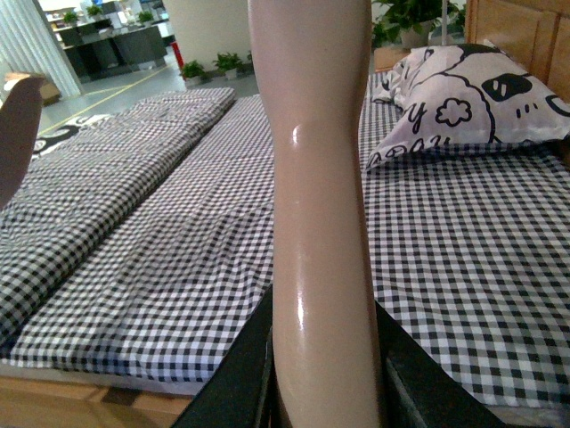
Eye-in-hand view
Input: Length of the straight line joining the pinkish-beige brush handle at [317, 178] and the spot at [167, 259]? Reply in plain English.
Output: The pinkish-beige brush handle at [317, 178] and the spot at [167, 259] are 683 mm apart.
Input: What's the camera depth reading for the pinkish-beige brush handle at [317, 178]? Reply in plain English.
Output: Measured from the camera, the pinkish-beige brush handle at [317, 178] is 89 mm away.
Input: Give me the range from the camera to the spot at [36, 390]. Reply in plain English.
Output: Relative to the camera, the spot at [36, 390] sits at a depth of 619 mm.
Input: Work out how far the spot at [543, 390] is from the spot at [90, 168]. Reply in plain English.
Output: The segment joining the spot at [543, 390] and the spot at [90, 168] has a length of 1189 mm.
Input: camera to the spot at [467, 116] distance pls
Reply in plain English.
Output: Measured from the camera, the spot at [467, 116] is 737 mm away.
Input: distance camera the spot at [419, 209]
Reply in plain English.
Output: The distance between the lens and the spot at [419, 209] is 691 mm.
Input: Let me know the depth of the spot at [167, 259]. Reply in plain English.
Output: The spot at [167, 259] sits 719 mm from the camera.
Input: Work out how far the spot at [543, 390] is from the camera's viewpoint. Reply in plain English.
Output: The spot at [543, 390] has a depth from the camera of 386 mm.
